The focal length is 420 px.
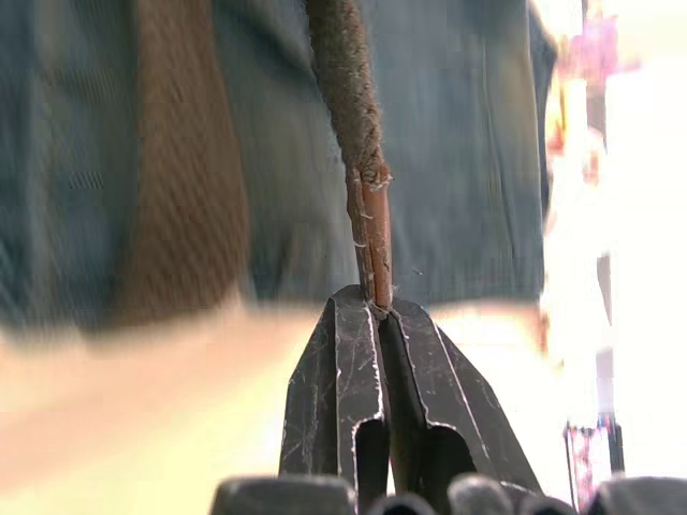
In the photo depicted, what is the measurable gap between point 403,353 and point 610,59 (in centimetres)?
47.3

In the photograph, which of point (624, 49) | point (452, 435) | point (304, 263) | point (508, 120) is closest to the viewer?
point (452, 435)

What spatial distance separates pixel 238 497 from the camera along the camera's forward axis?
4.7cm

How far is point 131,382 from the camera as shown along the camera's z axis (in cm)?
11.3

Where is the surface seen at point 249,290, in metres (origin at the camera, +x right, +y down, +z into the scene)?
(-0.029, 0.010, 0.130)

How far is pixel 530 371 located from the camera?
0.406 m

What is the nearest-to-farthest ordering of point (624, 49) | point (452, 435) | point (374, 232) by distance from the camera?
point (452, 435) < point (374, 232) < point (624, 49)

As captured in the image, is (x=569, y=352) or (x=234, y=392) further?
(x=569, y=352)

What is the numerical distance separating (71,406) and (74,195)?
0.052 meters

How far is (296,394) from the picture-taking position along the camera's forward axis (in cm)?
6.4

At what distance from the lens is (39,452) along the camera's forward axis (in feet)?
0.324

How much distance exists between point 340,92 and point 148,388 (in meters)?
0.093

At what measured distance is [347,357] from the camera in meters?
0.067

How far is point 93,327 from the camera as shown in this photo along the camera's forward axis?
10.2 cm

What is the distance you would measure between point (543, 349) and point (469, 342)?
0.180 m

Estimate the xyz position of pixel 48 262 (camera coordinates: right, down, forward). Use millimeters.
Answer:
(-65, 1, 91)

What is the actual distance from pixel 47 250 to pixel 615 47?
494 millimetres

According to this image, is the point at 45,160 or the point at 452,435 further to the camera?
the point at 45,160

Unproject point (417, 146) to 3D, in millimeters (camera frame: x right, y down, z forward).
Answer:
(38, -59, 223)

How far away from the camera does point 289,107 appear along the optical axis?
14.1 cm

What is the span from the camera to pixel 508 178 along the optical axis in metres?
0.257

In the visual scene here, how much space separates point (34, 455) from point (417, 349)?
3.71 inches

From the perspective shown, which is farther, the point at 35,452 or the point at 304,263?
the point at 304,263
